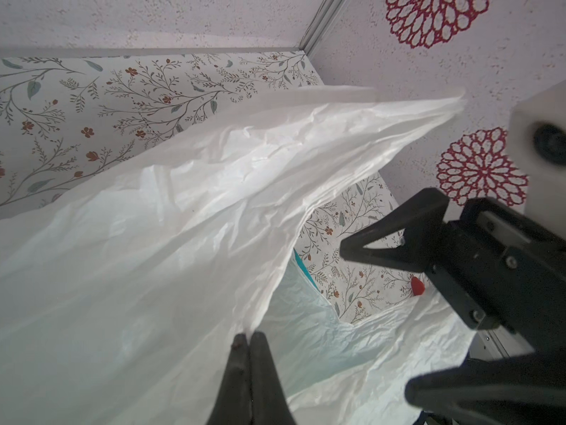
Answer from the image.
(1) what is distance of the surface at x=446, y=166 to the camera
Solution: 0.63 m
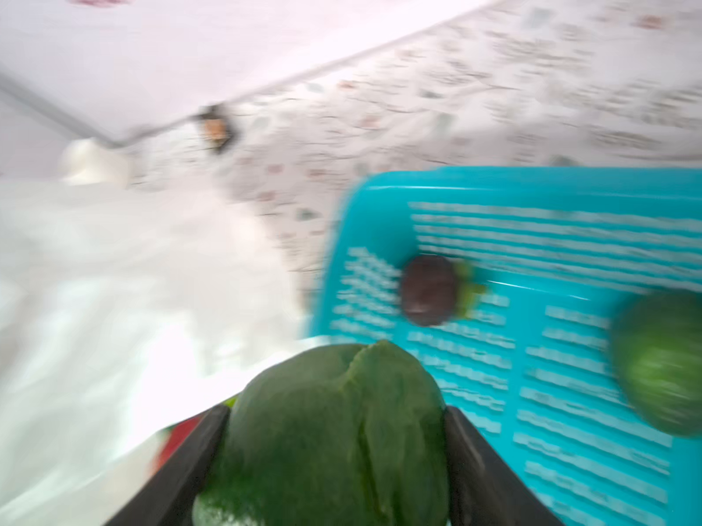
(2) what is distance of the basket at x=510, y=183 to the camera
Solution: 0.18 m
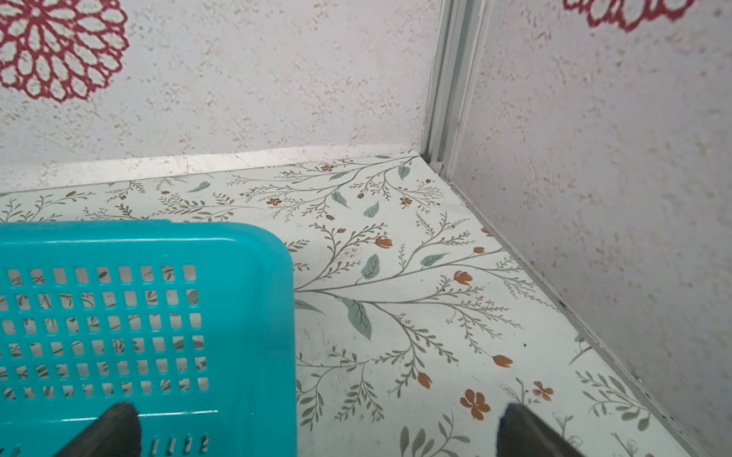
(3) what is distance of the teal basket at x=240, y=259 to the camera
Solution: 0.18 m
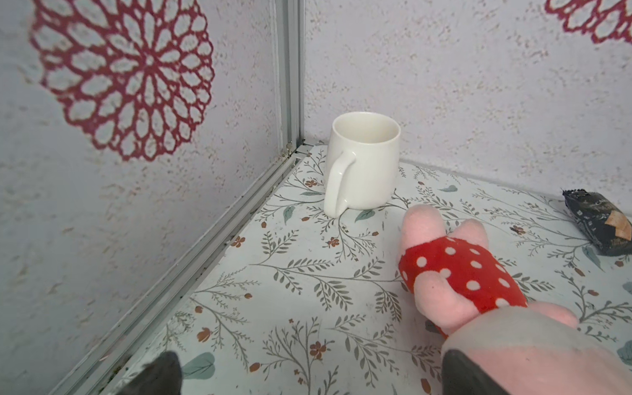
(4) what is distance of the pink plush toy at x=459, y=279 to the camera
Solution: 0.20 m
